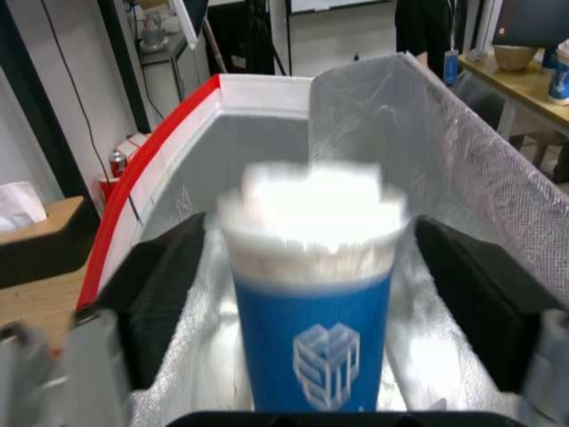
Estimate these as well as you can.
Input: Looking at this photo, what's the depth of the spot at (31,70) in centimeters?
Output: 64.3 cm
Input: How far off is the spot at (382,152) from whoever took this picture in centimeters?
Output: 29.5 cm
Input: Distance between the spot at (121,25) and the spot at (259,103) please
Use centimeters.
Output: 110.0 cm
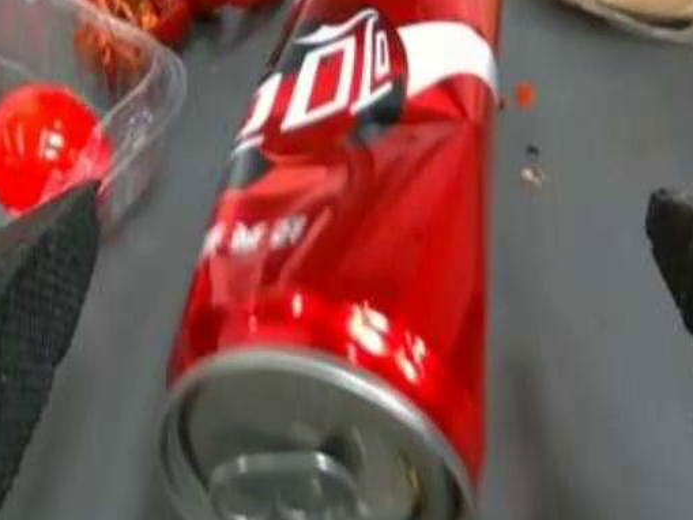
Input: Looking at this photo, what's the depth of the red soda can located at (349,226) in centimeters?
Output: 11.0 cm
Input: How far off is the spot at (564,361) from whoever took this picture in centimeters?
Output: 15.9 cm
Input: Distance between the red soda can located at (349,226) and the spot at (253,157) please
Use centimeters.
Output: 2.8 cm
